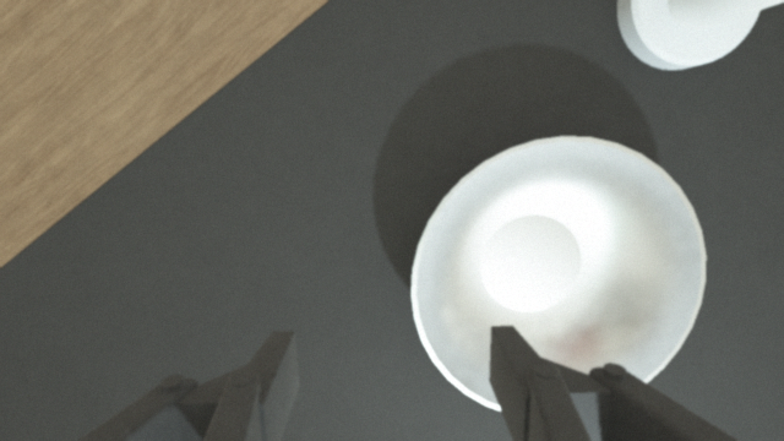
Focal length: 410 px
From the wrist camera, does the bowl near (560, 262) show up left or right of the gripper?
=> right
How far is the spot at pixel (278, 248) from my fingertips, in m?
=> 0.223 m
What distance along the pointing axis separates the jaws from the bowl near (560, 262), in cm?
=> 19.9 cm
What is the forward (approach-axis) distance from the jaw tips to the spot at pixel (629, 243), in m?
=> 0.187 m
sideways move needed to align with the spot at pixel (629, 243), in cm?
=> 17.9 cm to the right
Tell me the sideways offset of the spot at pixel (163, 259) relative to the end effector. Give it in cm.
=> 17.8 cm to the left
